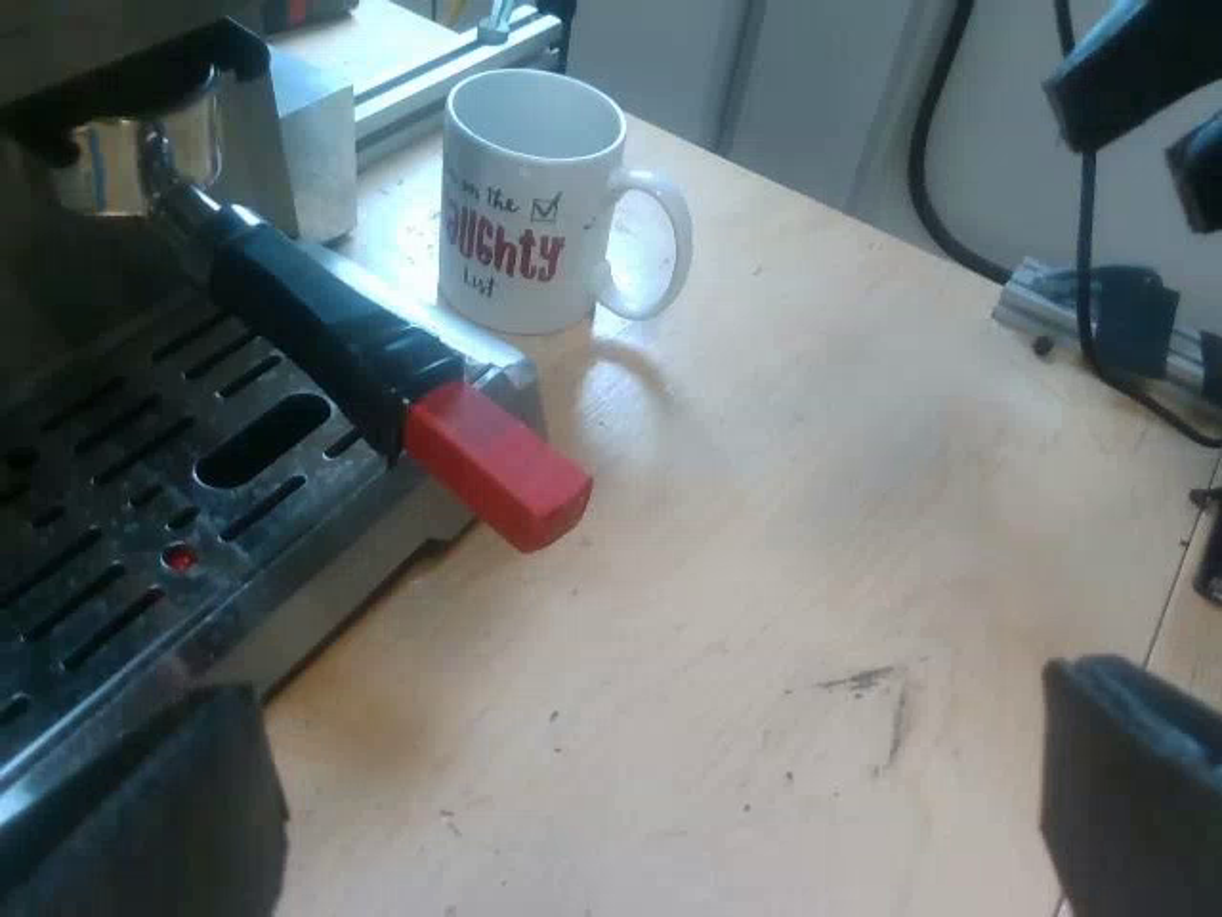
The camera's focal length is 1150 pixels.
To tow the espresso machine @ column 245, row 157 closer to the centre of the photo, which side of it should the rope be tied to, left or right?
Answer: right
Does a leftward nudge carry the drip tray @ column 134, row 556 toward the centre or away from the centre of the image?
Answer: away from the centre
